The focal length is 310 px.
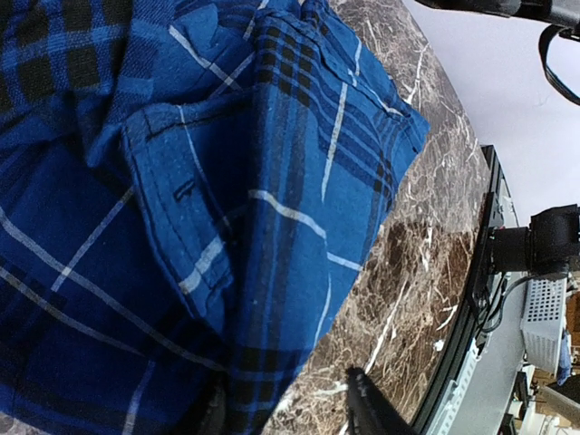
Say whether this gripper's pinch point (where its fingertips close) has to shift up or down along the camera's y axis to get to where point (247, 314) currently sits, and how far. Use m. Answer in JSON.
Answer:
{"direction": "up", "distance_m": 0.026}

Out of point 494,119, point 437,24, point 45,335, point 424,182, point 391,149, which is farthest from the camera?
point 494,119

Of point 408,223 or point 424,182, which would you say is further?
point 424,182

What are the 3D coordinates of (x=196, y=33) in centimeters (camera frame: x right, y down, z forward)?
(-3.8, -8.3, 11.9)

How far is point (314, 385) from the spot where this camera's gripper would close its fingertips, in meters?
0.10

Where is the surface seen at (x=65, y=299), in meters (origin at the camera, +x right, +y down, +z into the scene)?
(-0.081, 0.030, 0.094)

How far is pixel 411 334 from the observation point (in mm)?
249

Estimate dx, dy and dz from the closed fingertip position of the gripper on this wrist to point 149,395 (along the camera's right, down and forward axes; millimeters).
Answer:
(-54, 16, 9)

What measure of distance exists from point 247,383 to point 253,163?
68mm

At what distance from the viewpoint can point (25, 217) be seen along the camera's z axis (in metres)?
0.09

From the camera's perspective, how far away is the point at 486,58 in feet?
1.21

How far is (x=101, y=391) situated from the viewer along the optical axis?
0.309ft

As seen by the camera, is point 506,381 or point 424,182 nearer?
point 424,182

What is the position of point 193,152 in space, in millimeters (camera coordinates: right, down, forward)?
(-30, -23, 102)

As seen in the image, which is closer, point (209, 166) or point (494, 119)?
point (209, 166)

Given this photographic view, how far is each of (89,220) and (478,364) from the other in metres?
0.49

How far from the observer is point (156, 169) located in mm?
92

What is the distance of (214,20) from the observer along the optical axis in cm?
12.3

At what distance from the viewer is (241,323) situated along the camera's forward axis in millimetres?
87

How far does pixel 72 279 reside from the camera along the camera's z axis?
9.6 centimetres

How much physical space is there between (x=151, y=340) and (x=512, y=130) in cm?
59.5

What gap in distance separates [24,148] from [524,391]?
0.99 meters

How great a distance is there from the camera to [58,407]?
0.272 ft

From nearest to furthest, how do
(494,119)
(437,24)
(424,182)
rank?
1. (424,182)
2. (437,24)
3. (494,119)

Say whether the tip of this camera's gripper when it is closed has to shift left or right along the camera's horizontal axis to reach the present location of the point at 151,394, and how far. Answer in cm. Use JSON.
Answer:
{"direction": "left", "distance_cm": 5.4}

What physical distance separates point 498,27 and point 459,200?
0.28 metres

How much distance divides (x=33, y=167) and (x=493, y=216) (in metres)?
0.52
